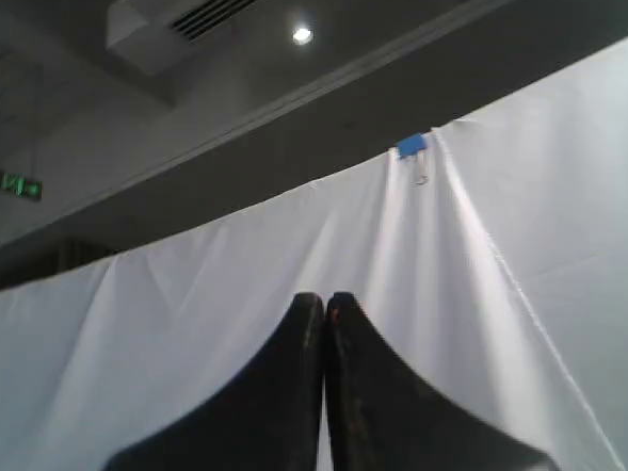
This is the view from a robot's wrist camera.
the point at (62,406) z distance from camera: 0.939 m
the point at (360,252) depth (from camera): 0.714 m
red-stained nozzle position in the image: no red-stained nozzle in view
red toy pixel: not in this picture
